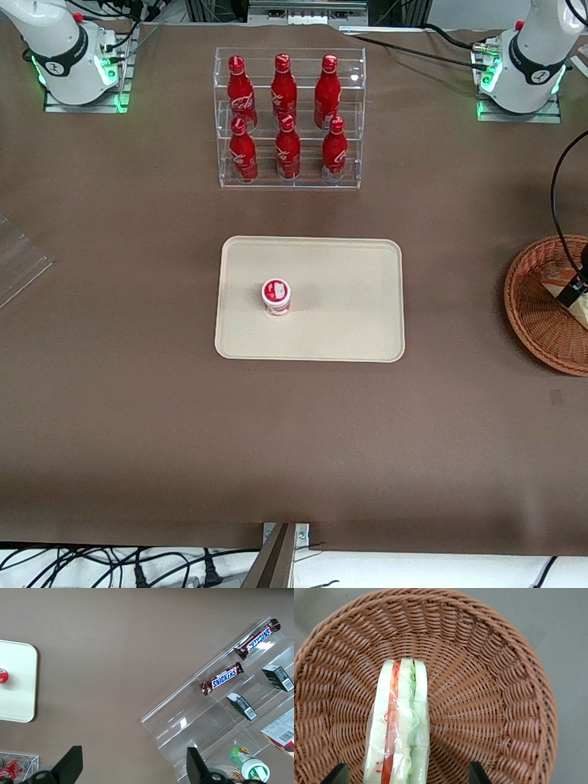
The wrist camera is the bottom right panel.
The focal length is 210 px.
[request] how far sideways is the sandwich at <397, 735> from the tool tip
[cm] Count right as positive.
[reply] -0.8
